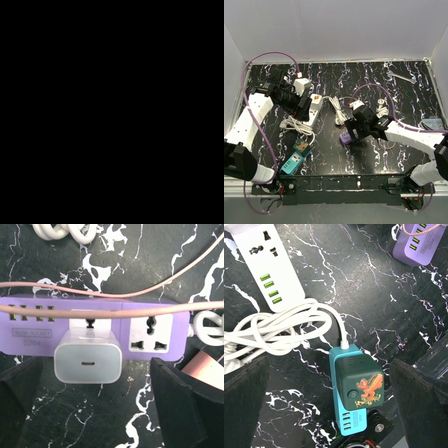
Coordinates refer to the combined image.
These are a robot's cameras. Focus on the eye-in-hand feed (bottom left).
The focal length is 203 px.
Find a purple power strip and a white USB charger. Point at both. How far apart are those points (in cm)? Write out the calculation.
Purple power strip: at (24, 329), depth ≈ 16.5 cm
White USB charger: at (88, 357), depth ≈ 12.7 cm
Offset across the image ≈ 5.9 cm
Depth offset = 16.5 − 12.7 = 3.8 cm
Total distance = √(offset across the image² + depth offset²) = √(5.9² + 3.8²) = 7.0 cm
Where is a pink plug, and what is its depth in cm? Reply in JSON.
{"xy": [210, 376], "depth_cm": 18.2}
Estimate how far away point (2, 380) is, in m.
0.096
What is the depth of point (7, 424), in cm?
9.9
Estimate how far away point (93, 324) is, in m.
0.163
